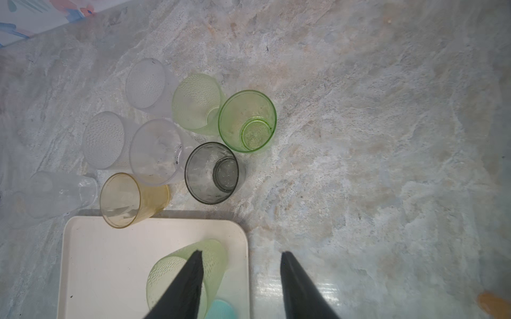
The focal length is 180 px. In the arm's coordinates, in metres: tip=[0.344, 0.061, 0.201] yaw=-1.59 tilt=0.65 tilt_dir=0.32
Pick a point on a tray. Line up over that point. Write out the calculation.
Tray: pixel (109, 257)
Going straight down, the gripper lands at: (271, 211)
Gap right in the image ≈ -0.308 m
Gap up in the image ≈ -0.089 m
Image right, in the arm's axes = (cos(yaw), sin(yaw)) = (cos(-1.59), sin(-1.59)) = (-0.019, -1.000)
Image up, in the arm's axes = (-sin(yaw), cos(yaw)) = (1.000, -0.019)
Move = gap right · image right + gap up · image up = -0.308 · (-0.019, -1.000) + (-0.089) · (1.000, -0.019) = (-0.083, 0.310) m
Target = tip + move = (0.344, 0.061) + (-0.083, 0.310) = (0.261, 0.371) m
Length of the move = √((-0.083)² + 0.310²) = 0.321 m
Lined up before moving (within 0.02 m)? 0.321 ≥ 0.02, so no
